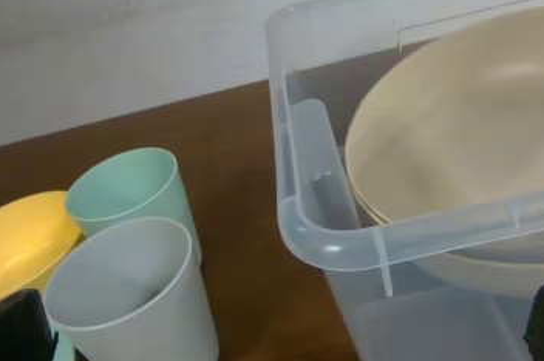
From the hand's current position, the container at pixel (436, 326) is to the right.
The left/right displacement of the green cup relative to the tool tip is 11.9 cm left.
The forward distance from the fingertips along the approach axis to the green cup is 23.7 cm.
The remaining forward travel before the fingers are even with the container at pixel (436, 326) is 7.7 cm.
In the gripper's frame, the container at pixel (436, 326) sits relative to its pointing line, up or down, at 8.6 cm down.
